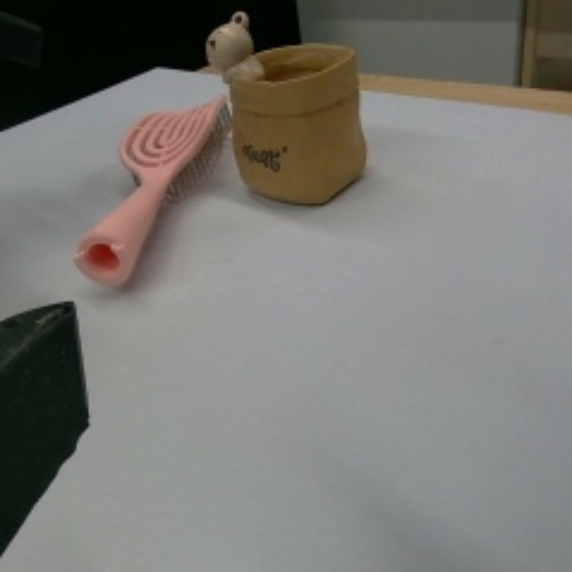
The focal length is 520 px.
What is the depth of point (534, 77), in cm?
138.3
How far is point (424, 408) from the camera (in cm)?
18.6
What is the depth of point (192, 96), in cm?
56.0
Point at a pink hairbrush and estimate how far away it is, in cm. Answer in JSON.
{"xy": [171, 147], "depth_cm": 35.7}
